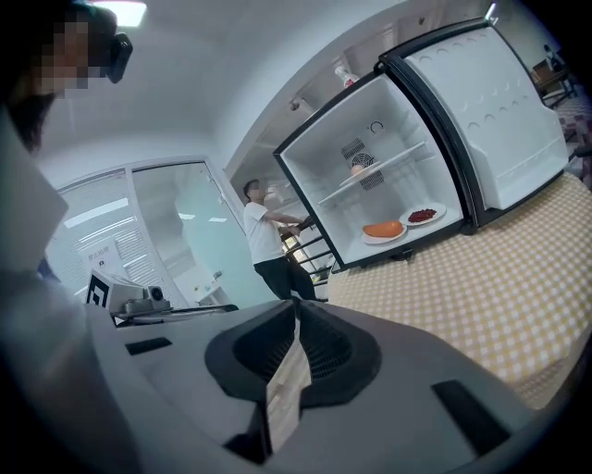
- Between the red plate @ [423, 216] and the spot at pixel [366, 216], which is at greater depth?
A. the spot at pixel [366, 216]
B. the red plate @ [423, 216]
- A
- The spot at pixel [287, 115] is how far from the camera?
A. 2.38 meters
B. 4.72 meters
- A
- how far is the red plate @ [423, 216] from the spot at pixel [213, 194] in real life
A. 1.15 meters
B. 1.95 meters
- B
